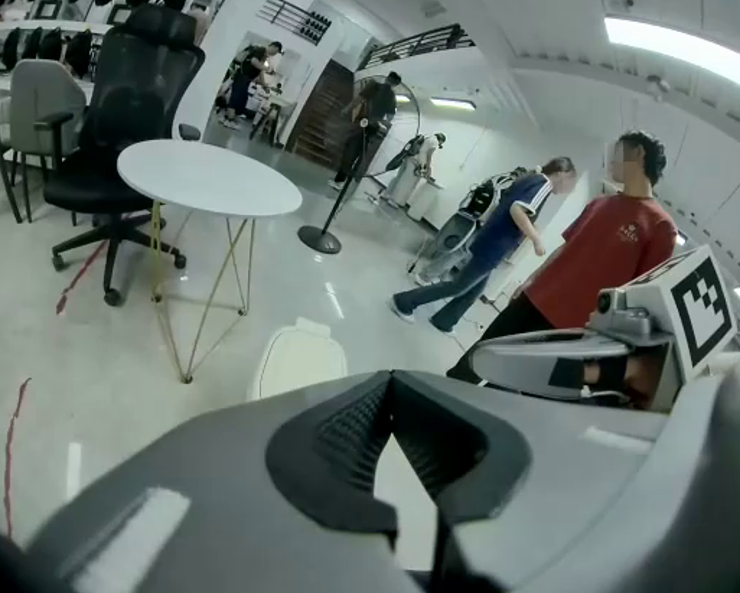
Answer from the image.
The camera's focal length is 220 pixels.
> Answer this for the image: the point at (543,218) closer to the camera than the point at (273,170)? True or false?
False.
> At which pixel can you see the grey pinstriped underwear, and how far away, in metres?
The camera can't see the grey pinstriped underwear from here.
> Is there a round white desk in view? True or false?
True.
